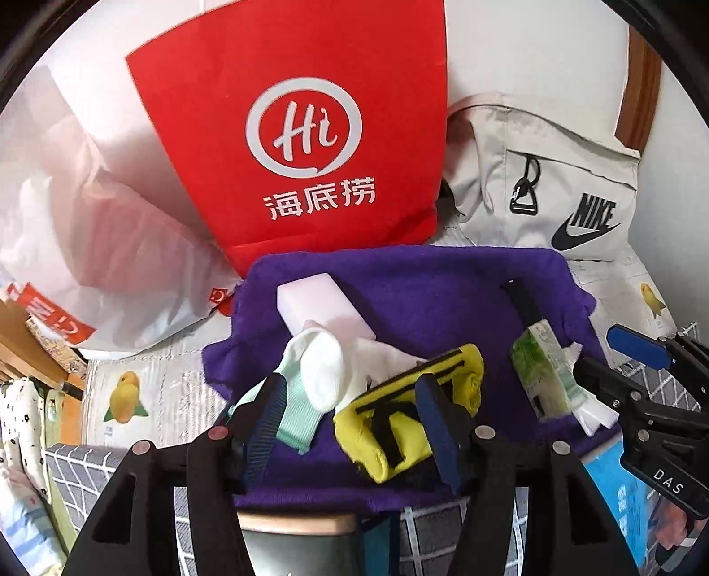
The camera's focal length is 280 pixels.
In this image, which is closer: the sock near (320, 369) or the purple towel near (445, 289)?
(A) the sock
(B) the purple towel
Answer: A
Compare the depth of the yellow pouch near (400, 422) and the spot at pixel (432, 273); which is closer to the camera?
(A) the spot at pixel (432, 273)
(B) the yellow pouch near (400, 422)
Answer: B
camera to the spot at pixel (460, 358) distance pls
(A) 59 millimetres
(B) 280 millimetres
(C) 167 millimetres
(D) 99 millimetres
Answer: C
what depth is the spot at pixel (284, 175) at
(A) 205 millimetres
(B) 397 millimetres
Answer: A
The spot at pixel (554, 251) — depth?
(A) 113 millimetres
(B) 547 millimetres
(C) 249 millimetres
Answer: C
